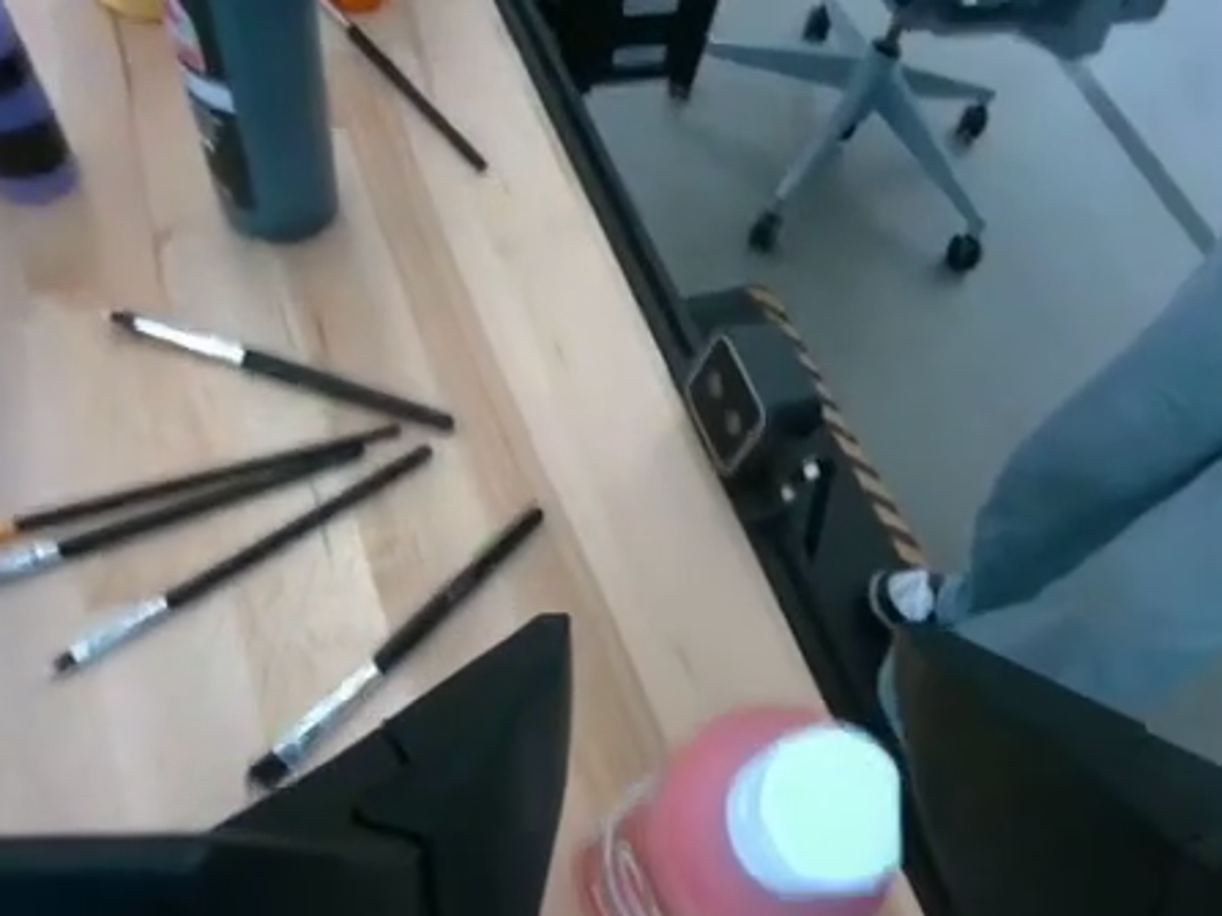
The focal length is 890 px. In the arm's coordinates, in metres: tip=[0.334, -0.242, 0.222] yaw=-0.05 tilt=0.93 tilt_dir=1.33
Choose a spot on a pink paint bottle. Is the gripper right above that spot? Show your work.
Pink paint bottle: pixel (717, 862)
Spot straight below the gripper: (527, 896)
Gap right in the picture ≈ 0.020 m
Gap up in the picture ≈ -0.011 m (measured parallel to the ground, though from here the point appears above the landing spot)
Picture right, in the arm's axes = (cos(yaw), sin(yaw)) = (cos(-0.05), sin(-0.05)) = (0.999, -0.050)
Picture up, in the arm's axes = (-sin(yaw), cos(yaw)) = (0.050, 0.999)
Move = gap right × picture right + gap up × picture up = 0.020 × (0.999, -0.050) + (-0.011) × (0.050, 0.999) = (0.019, -0.012) m
New position = tip + move = (0.334, -0.242) + (0.019, -0.012) = (0.353, -0.254) m
Distance to move = √(0.019² + (-0.012)²) = 0.022 m
Lined up (within 0.02 m)? 0.022 ≥ 0.02, so no
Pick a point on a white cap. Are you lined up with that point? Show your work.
White cap: pixel (826, 810)
Spot straight below the gripper: (527, 896)
Gap right in the picture ≈ 0.032 m
Gap up in the picture ≈ -0.006 m (measured parallel to the ground, though from here the point appears above the landing spot)
Picture right, in the arm's axes = (cos(yaw), sin(yaw)) = (cos(-0.05), sin(-0.05)) = (0.999, -0.050)
Picture up, in the arm's axes = (-sin(yaw), cos(yaw)) = (0.050, 0.999)
Move = gap right × picture right + gap up × picture up = 0.032 × (0.999, -0.050) + (-0.006) × (0.050, 0.999) = (0.032, -0.008) m
New position = tip + move = (0.334, -0.242) + (0.032, -0.008) = (0.366, -0.250) m
Distance to move = √(0.032² + (-0.008)²) = 0.033 m
Lined up (within 0.02 m)? 0.033 ≥ 0.02, so no
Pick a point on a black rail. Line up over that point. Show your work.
Black rail: pixel (654, 296)
Spot straight below the gripper: (527, 896)
Gap right in the picture ≈ 0.037 m
Gap up in the picture ≈ 0.250 m
Picture right, in the arm's axes = (cos(yaw), sin(yaw)) = (cos(-0.05), sin(-0.05)) = (0.999, -0.050)
Picture up, in the arm's axes = (-sin(yaw), cos(yaw)) = (0.050, 0.999)
Move = gap right × picture right + gap up × picture up = 0.037 × (0.999, -0.050) + 0.250 × (0.050, 0.999) = (0.049, 0.248) m
New position = tip + move = (0.334, -0.242) + (0.049, 0.248) = (0.383, 0.006) m
Distance to move = √(0.049² + 0.248²) = 0.253 m
Already lined up (within 0.02 m)? 0.253 ≥ 0.02, so no
